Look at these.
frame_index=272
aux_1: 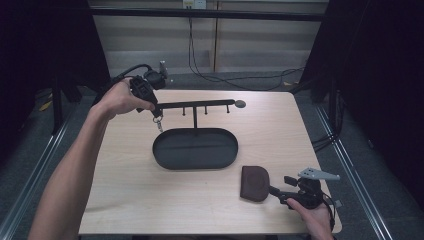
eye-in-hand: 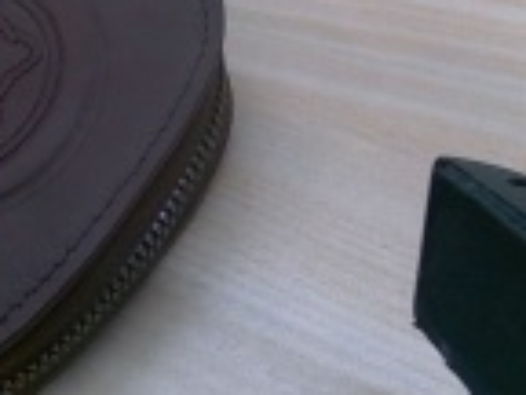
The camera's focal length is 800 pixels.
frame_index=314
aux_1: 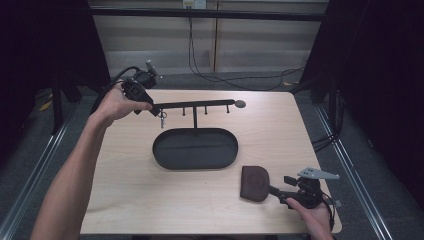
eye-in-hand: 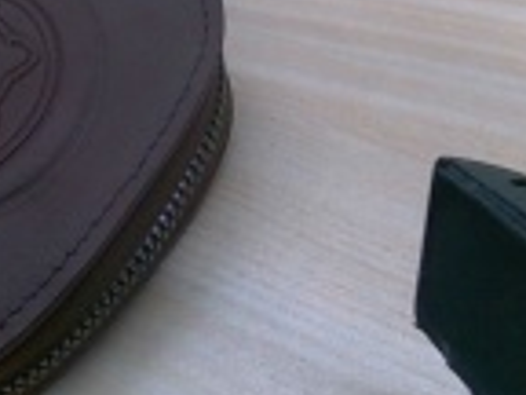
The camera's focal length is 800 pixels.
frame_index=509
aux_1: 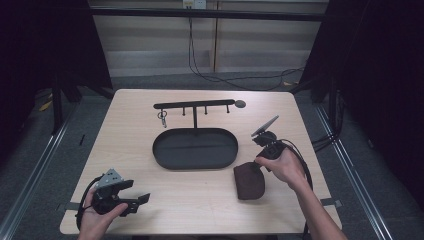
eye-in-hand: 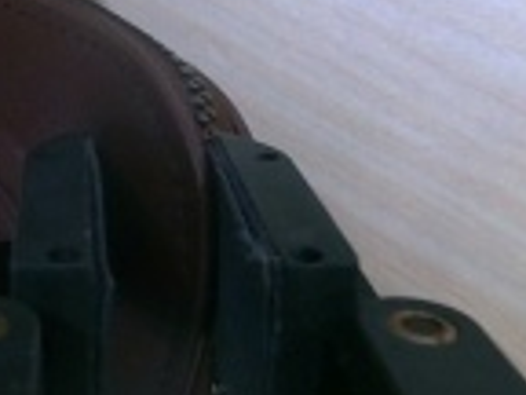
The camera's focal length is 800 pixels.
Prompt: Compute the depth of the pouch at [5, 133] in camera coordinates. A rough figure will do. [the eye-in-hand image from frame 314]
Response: 14 centimeters.

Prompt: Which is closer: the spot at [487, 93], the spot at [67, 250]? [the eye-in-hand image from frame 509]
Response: The spot at [67, 250].

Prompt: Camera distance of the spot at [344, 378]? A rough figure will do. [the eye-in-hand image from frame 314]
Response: 14 centimeters.

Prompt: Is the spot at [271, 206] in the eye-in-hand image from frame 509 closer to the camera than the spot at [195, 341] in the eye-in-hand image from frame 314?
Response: Yes.

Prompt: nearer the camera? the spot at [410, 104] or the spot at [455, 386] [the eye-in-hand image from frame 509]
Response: The spot at [455, 386].

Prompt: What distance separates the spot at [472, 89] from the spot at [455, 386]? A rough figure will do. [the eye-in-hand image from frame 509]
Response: 10 centimeters.

